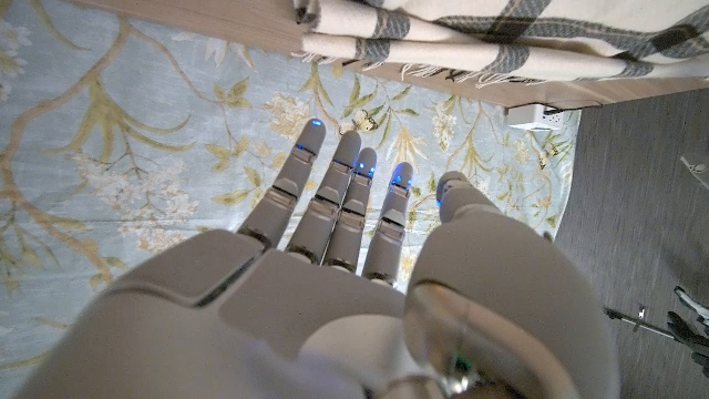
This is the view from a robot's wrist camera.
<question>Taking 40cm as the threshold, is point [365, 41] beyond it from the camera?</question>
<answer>no</answer>
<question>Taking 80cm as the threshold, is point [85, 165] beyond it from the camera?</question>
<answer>no</answer>
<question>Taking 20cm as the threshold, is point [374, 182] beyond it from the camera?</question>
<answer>yes</answer>
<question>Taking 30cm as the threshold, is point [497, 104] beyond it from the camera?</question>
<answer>yes</answer>
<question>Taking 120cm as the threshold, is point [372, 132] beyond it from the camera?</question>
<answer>no</answer>
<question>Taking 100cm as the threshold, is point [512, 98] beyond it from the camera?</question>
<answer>no</answer>
